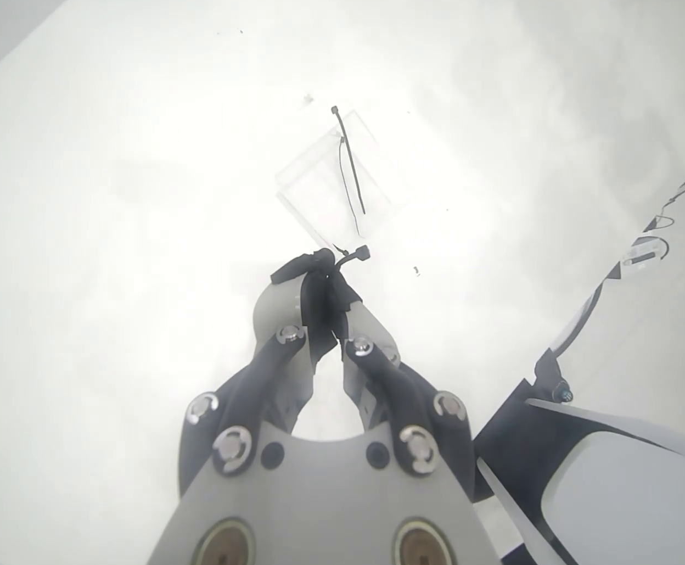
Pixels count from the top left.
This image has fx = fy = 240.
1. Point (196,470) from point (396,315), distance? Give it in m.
Roughly 0.243 m.
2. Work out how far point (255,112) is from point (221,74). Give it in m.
Roughly 0.042 m.
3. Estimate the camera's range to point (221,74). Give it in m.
Roughly 0.220 m.
